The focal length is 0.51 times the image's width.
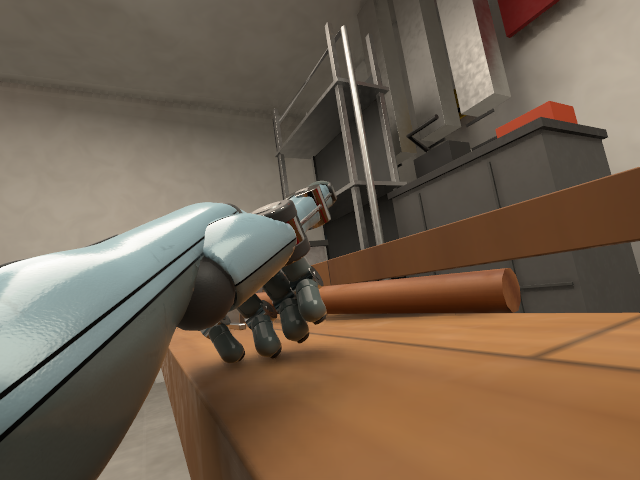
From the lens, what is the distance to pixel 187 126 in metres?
5.413

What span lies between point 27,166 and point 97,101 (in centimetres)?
131.0

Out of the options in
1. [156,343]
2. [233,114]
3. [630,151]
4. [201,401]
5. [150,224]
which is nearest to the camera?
[156,343]

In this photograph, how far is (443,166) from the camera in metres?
2.171

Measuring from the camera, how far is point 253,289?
0.386 ft

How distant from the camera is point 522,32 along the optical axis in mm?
2970

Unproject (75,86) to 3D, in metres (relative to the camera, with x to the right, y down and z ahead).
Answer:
(-3.426, -2.151, 4.703)

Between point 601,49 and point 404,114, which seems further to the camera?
point 404,114

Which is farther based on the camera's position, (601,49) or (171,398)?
(601,49)

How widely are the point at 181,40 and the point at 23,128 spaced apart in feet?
7.939

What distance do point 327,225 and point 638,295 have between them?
9.347 feet

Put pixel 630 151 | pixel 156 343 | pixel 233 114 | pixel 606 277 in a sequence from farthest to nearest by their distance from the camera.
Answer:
1. pixel 233 114
2. pixel 630 151
3. pixel 606 277
4. pixel 156 343

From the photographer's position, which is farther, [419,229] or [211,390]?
[419,229]

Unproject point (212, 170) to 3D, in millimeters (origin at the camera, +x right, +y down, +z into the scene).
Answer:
(-1748, -1130, 5457)

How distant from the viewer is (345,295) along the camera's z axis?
382 mm

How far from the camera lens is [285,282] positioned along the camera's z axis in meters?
0.217

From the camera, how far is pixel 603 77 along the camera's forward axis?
248.0 centimetres

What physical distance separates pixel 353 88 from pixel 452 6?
48.52 inches

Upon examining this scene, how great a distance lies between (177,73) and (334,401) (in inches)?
220.12

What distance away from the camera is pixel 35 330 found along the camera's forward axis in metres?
0.053

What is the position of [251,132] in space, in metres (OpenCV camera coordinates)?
(-1.206, -1.892, 5.907)

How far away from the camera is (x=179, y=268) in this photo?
0.091 meters

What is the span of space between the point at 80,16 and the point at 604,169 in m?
4.986
